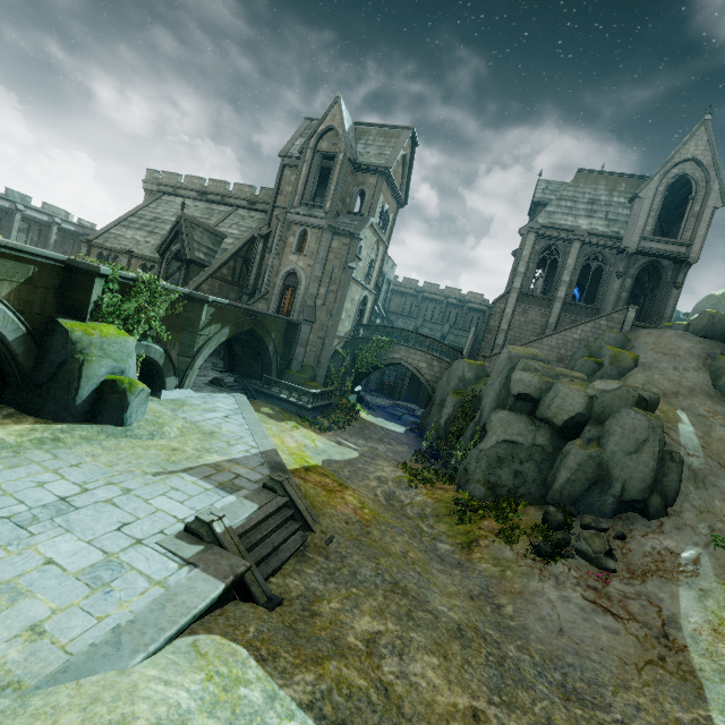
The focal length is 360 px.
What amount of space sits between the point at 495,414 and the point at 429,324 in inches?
1153

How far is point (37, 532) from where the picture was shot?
263 inches

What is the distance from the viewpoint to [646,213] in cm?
2602

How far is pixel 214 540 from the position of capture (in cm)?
768

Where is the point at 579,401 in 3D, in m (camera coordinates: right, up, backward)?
(9.39, -1.69, -15.69)

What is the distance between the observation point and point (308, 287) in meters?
27.3

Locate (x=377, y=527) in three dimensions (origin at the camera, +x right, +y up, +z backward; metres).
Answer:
(0.52, -5.63, -12.39)

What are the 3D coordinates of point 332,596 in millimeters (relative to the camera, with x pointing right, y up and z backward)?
(-694, -5410, -8383)

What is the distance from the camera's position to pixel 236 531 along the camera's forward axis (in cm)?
833

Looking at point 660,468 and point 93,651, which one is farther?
point 660,468

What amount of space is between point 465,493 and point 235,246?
25.7 m

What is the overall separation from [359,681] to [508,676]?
3.51 m

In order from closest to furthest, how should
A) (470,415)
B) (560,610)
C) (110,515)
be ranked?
(110,515), (560,610), (470,415)

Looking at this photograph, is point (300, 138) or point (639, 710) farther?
point (300, 138)

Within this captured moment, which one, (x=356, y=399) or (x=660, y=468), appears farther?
(x=356, y=399)

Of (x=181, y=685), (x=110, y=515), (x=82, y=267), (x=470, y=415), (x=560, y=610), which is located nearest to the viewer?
(x=181, y=685)

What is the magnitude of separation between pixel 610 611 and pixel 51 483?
1492 cm

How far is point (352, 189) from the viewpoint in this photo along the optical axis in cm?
2875

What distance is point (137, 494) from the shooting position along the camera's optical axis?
8.69m

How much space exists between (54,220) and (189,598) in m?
52.7

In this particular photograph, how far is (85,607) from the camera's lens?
5.50 m

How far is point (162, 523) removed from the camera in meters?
7.91

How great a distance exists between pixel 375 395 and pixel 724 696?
37.3 meters
